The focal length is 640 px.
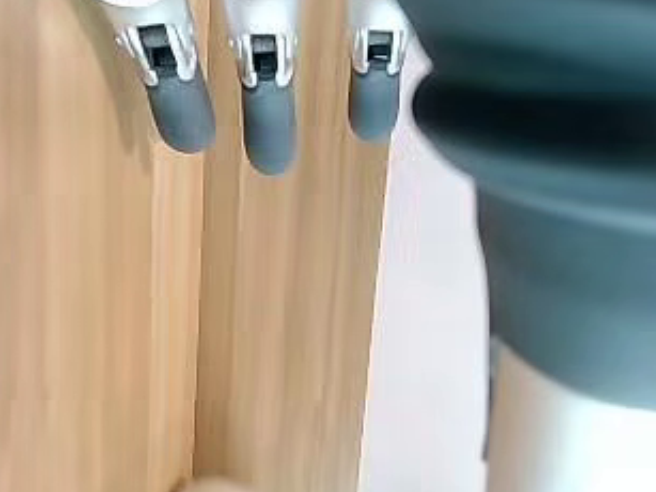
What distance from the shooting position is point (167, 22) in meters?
0.11

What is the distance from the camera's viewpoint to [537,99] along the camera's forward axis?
50mm

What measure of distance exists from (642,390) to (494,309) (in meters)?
0.01

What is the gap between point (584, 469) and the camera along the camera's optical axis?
0.209 ft

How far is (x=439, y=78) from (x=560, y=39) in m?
0.01

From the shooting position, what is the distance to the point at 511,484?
0.232ft

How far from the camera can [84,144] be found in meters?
0.12

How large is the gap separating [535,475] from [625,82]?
0.134ft

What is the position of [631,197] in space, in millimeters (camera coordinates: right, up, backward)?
(22, 4, -48)

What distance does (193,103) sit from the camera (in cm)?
13.9

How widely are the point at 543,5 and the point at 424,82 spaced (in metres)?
0.01

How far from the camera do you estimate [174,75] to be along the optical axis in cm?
12.5

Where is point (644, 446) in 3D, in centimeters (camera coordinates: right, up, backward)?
(2.9, -1.9, -6.1)

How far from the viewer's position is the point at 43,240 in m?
0.11

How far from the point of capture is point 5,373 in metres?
0.10

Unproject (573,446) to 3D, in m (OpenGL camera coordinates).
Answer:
(0.024, -0.019, -0.063)

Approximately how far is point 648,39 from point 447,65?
1.5cm
